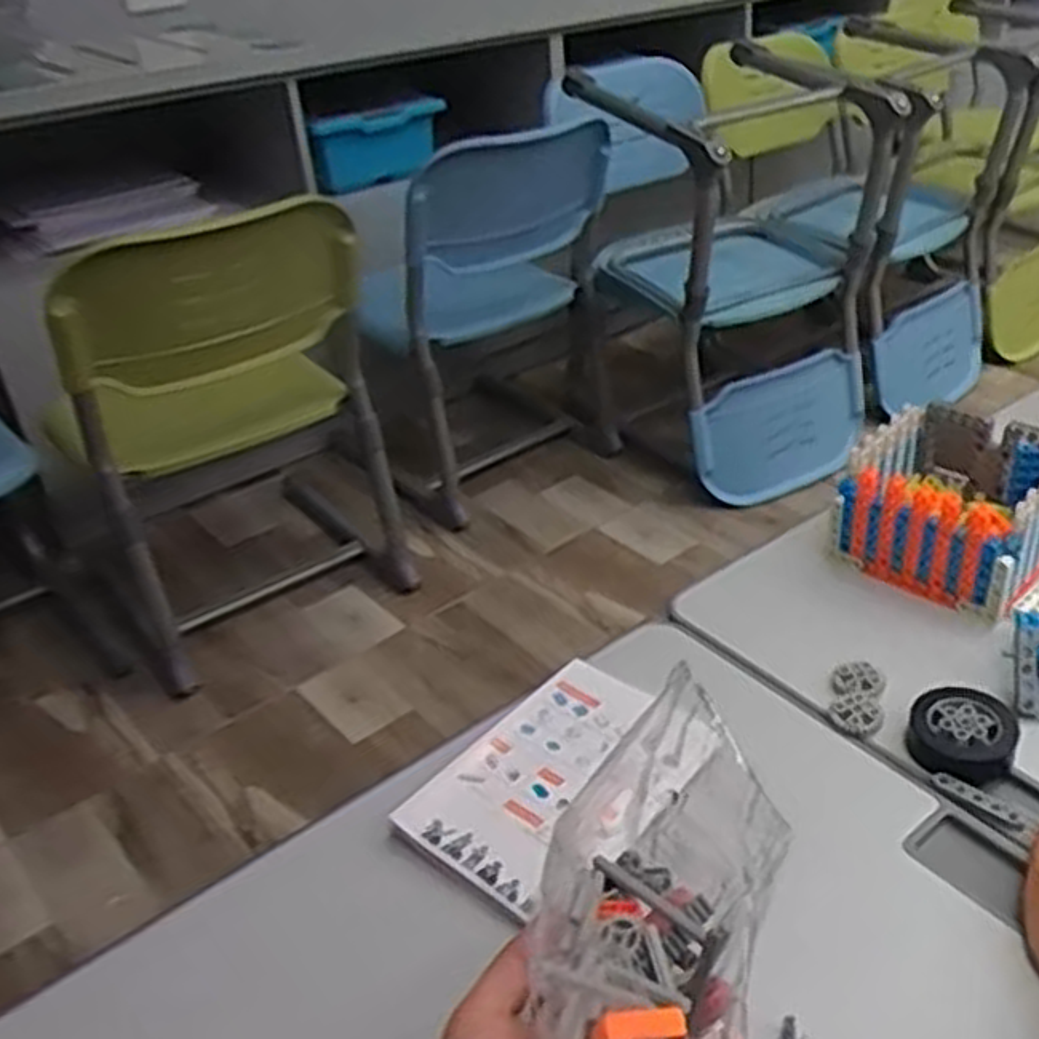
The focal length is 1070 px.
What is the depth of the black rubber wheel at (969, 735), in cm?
61.1
